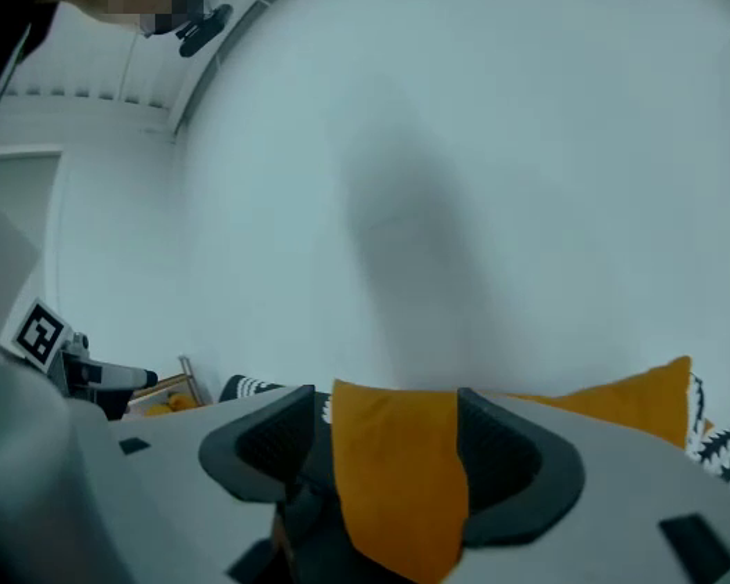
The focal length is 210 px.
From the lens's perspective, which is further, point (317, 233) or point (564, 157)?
point (317, 233)

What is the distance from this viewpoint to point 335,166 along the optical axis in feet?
1.372

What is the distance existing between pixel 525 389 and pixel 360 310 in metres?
0.334

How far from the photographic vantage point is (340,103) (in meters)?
0.392

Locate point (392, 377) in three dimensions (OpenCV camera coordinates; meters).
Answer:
(0.054, 0.173, 0.402)

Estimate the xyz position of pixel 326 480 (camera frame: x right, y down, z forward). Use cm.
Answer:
(-12.1, 52.0, 46.2)

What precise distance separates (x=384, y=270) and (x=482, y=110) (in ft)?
1.079

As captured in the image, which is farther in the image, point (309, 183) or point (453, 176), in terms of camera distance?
point (309, 183)

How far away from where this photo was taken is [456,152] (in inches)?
11.02

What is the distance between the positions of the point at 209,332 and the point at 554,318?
144.1 centimetres

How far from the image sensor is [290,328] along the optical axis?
0.578 metres

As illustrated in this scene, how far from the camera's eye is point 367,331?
423 mm

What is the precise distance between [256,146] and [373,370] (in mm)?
785

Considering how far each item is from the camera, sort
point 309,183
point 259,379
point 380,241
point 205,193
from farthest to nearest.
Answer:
1. point 205,193
2. point 259,379
3. point 309,183
4. point 380,241

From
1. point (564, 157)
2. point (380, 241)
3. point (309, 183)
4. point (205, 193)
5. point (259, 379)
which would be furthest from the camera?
point (205, 193)

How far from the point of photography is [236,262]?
73.6cm

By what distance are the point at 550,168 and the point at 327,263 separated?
446 mm

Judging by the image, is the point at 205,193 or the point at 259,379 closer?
the point at 259,379

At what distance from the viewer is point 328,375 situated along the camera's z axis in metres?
0.510

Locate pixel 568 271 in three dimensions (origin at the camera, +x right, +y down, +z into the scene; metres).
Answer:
(0.282, -0.029, 0.213)

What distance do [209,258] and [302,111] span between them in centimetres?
80.9

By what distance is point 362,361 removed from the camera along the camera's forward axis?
1.452 feet

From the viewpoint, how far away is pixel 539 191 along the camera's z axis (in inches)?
8.71
